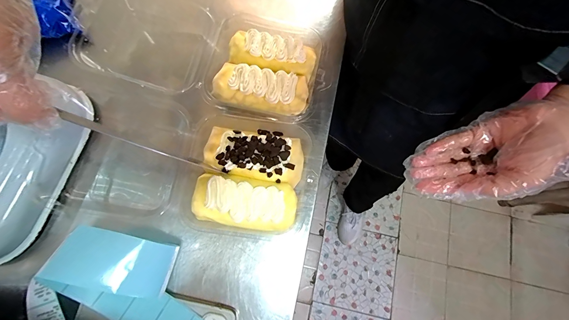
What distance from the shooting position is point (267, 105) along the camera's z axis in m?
0.330

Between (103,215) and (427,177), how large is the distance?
0.381 m

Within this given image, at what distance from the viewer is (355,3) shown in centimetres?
35.5

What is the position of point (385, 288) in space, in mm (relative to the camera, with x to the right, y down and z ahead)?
(383, 489, 1021)

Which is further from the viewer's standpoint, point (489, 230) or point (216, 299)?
point (489, 230)

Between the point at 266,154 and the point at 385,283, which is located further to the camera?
the point at 385,283

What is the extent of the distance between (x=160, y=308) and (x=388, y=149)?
18.30 inches

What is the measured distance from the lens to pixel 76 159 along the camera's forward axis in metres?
0.319

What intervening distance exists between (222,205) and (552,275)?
142.0cm

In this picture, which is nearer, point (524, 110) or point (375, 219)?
point (524, 110)

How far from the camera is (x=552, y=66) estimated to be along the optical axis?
249 mm

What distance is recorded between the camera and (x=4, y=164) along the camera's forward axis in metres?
0.276

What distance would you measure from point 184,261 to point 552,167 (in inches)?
14.90

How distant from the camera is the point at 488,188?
0.271 metres

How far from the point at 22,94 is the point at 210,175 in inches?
6.66

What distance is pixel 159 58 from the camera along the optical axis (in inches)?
15.74

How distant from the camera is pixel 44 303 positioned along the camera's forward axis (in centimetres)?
26.1

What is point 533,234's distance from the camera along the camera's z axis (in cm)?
111.1

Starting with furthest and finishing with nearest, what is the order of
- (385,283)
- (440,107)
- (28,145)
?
(385,283) > (440,107) > (28,145)

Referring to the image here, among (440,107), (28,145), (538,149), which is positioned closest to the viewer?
(538,149)

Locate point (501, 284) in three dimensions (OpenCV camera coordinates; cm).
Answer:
(84.6, 48.7, 104.4)

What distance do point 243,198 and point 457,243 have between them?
113.5 centimetres

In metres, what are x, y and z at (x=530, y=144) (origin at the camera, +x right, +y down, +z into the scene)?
(0.232, -0.014, 0.252)
